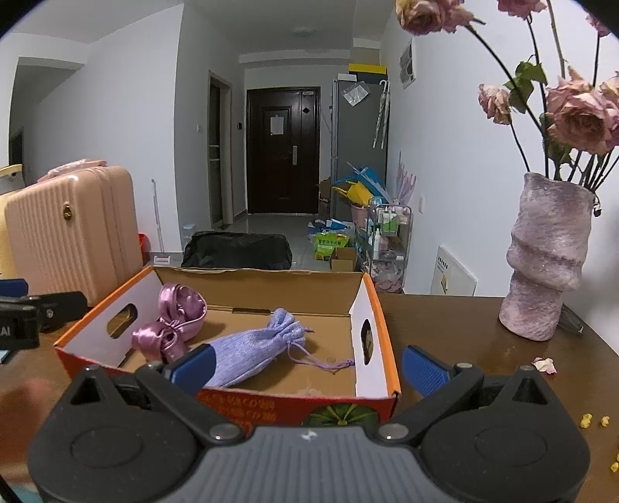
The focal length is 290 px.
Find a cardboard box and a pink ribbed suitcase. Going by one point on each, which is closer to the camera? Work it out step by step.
Cardboard box: at (342, 260), depth ≈ 205.2 cm
Pink ribbed suitcase: at (72, 228), depth ≈ 33.0 cm
Depths: 33.0 < 205.2
Closer: pink ribbed suitcase
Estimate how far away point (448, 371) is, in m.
0.094
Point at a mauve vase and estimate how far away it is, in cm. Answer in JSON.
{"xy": [546, 254], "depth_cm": 29.1}
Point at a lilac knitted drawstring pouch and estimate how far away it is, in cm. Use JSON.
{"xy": [243, 353], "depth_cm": 27.3}
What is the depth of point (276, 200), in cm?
470.0
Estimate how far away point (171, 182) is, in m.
2.410
